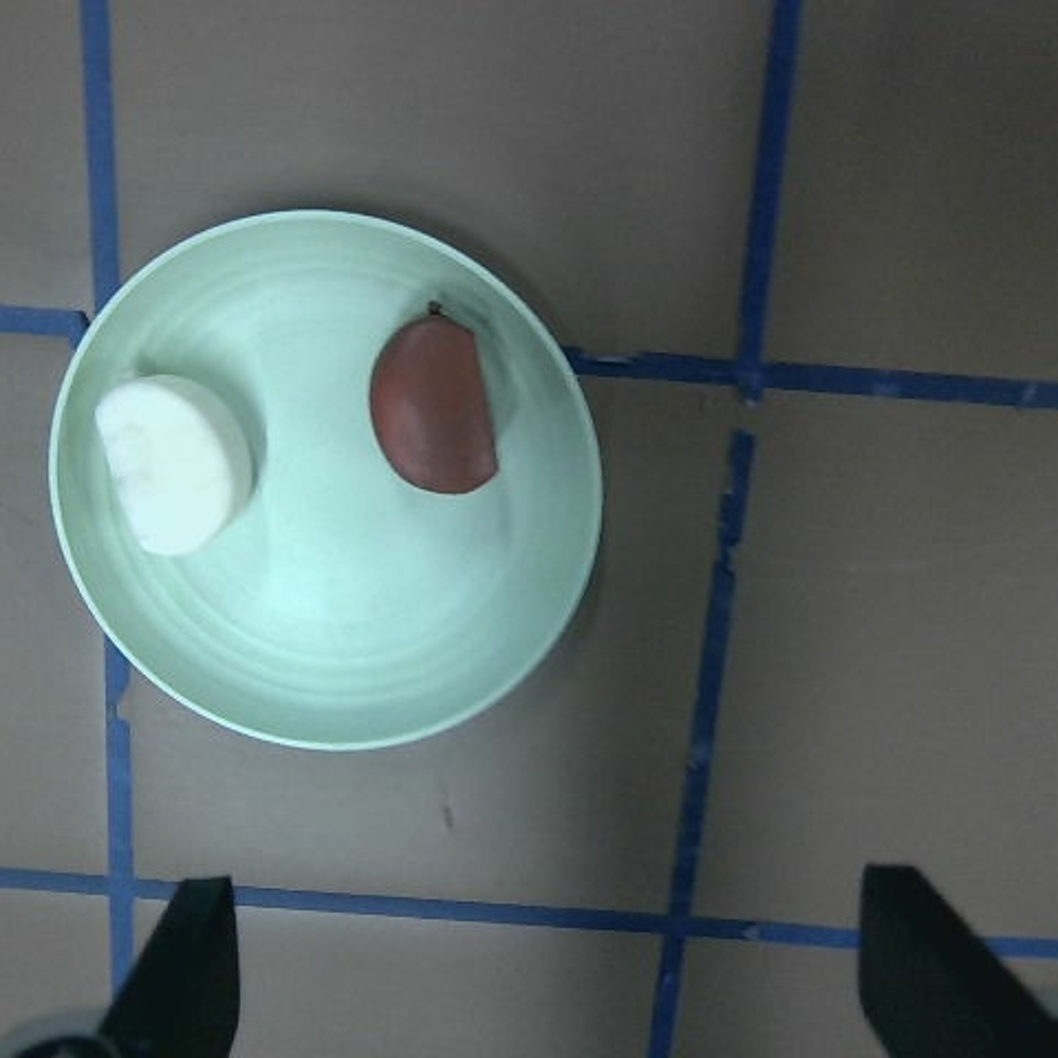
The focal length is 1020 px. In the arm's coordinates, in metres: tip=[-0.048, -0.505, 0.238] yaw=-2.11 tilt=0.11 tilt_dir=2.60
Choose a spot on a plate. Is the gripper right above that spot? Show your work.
Plate: pixel (364, 607)
Where the gripper would land: (498, 545)
Error right in the image: about -0.054 m
Error up in the image: about -0.025 m
Image right, in the arm's axes = (cos(yaw), sin(yaw)) = (cos(-2.11), sin(-2.11)) = (-0.513, -0.858)
Image up, in the arm's axes = (-sin(yaw), cos(yaw)) = (0.858, -0.513)
Move = error right * image right + error up * image up = -0.054 * (-0.513, -0.858) + (-0.025) * (0.858, -0.513) = (0.006, 0.059) m
Goal = tip + move = (-0.048, -0.505) + (0.006, 0.059) = (-0.042, -0.446) m
Distance to move = sqrt(0.006^2 + 0.059^2) = 0.059 m
Lined up (within 0.02 m)? 0.059 >= 0.02, so no
